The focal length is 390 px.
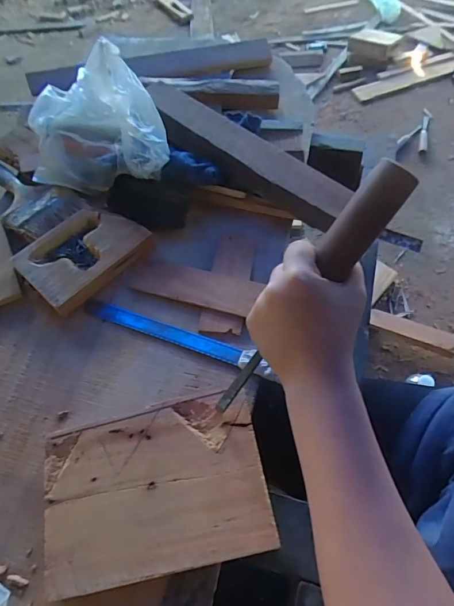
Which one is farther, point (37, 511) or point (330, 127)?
point (330, 127)

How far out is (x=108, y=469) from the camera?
353 mm

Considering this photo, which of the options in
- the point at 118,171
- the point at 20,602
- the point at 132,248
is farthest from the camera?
the point at 118,171

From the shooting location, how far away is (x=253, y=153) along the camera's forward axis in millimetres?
505

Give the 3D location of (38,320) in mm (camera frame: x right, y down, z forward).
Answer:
(-221, 21, 461)

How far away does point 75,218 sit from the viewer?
0.51m

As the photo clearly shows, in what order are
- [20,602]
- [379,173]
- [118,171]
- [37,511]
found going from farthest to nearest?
[118,171] → [37,511] → [20,602] → [379,173]

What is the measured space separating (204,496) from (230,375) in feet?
0.38

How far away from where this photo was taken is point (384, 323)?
3.585 feet

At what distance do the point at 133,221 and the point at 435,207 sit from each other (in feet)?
4.28

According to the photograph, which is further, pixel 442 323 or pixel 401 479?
pixel 442 323

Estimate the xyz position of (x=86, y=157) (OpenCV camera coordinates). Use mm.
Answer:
(-198, -206, 556)

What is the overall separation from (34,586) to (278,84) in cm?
70.0

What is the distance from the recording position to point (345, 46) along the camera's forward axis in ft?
6.69

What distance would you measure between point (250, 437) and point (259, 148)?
36.0 cm

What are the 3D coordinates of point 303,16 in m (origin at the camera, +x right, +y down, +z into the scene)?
(0.465, -1.735, 2.385)

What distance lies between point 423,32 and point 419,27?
62mm

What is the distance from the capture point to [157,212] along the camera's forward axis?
510mm

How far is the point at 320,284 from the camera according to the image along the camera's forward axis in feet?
0.94

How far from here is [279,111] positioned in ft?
2.06

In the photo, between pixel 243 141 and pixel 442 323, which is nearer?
pixel 243 141

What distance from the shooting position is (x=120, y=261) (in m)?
0.47

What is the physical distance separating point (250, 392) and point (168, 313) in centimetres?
13.0
